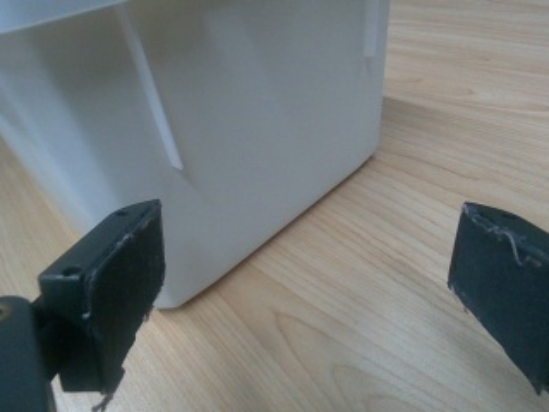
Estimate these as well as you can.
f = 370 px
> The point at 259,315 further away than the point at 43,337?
Yep
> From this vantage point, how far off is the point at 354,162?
20.6 centimetres
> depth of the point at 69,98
9.3 centimetres
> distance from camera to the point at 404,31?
39.0 centimetres
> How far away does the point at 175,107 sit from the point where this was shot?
11.3 centimetres
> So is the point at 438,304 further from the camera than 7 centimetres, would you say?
Yep
